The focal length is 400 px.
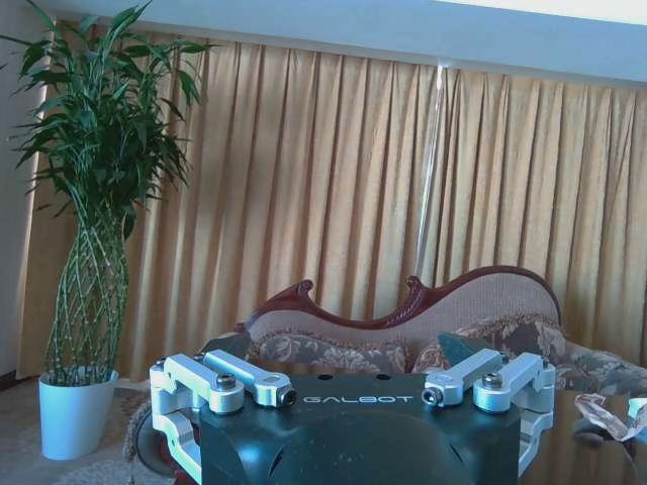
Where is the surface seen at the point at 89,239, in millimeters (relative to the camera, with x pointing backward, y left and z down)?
(-1855, 1103, -37)

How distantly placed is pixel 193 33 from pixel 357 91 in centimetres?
110.5

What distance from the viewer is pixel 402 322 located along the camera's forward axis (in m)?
2.083

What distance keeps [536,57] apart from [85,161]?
2.461 m

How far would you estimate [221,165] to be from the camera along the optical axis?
2.600m

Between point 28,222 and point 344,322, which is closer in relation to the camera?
point 344,322

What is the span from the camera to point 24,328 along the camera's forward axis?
2.523 meters

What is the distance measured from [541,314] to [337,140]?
5.187ft

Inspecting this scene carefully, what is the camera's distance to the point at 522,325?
1.831 m

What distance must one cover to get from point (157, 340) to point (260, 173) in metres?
1.277

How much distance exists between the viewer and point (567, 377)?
157.0 cm

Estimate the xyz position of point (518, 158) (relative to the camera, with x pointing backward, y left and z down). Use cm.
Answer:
(-269.1, -131.2, -61.0)

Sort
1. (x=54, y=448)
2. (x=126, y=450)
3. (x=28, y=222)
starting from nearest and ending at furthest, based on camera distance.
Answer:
(x=126, y=450), (x=54, y=448), (x=28, y=222)

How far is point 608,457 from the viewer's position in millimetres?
602

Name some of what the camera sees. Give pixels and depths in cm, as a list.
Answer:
- paper wad (607, 416): 69.2 cm

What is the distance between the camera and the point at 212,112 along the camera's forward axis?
102.11 inches

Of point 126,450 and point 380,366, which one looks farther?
point 380,366

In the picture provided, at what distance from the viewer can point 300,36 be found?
2.343 meters
